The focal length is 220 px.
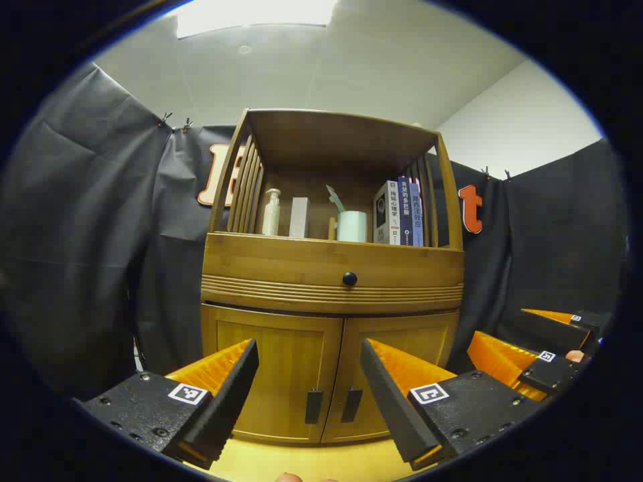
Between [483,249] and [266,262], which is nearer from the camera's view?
[266,262]

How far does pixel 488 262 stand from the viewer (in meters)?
0.815

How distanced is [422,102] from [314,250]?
186.1 centimetres

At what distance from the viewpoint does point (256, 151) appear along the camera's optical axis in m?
0.676

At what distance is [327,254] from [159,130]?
96.2 centimetres

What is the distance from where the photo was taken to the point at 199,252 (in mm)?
682

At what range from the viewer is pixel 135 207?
1.730 feet

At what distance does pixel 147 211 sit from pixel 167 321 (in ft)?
1.535

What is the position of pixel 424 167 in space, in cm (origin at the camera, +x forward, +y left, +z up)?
(61.9, -34.8, 28.0)

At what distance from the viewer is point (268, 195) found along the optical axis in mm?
657

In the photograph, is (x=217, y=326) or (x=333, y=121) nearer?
(x=217, y=326)

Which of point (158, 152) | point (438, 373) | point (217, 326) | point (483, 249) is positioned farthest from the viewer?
point (483, 249)

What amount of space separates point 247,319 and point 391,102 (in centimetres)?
199.4

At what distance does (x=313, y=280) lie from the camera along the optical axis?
355 millimetres

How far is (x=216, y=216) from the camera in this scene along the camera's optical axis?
0.417 meters

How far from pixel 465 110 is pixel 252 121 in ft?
5.468

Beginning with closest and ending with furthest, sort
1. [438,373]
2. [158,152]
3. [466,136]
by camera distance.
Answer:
[438,373], [158,152], [466,136]

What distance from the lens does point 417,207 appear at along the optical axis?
58.3 centimetres

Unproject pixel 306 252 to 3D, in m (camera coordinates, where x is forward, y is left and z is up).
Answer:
(0.360, 0.025, -0.023)

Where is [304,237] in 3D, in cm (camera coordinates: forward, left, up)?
(69.5, 5.6, 1.4)

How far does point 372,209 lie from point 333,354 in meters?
0.609

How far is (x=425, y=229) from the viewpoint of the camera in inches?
22.14

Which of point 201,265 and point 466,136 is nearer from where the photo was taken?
point 201,265
